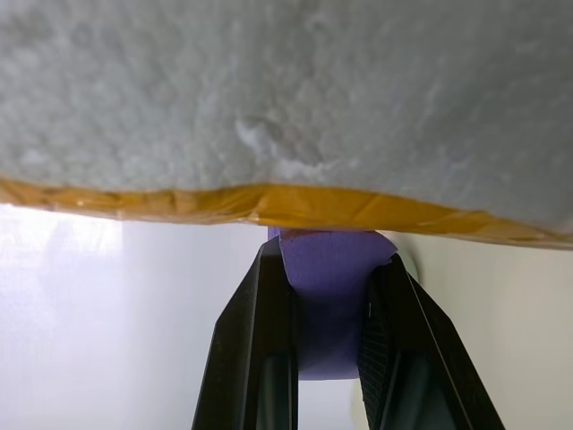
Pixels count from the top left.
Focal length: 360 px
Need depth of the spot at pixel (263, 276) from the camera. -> around 7.1 cm
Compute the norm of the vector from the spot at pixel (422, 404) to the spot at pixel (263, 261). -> around 3.9 cm
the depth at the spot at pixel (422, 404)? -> around 6.2 cm
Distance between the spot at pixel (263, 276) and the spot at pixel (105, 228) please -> around 50.9 cm
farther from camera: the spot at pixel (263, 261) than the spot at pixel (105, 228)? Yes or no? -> no
